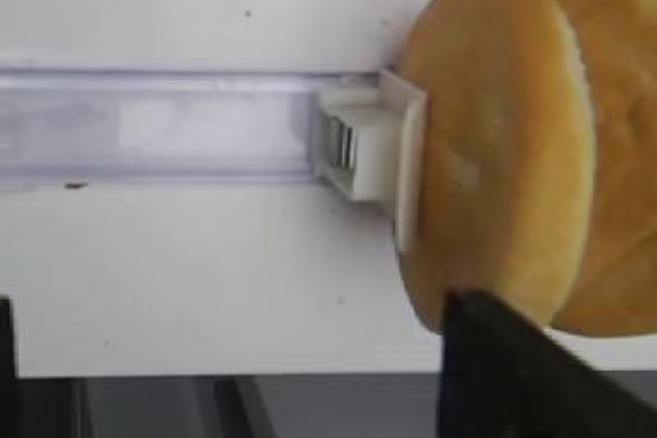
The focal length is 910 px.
left/right distance from the fingertips to the bun halves @ (579, 175)
Use inches. A rough figure will do. Don't use digits. -> three inches to the right
Tell me how much farther the gripper must advance to line up with the bun halves @ (579, 175). Use inches. A rough figure will do. Don't use digits. -> three inches
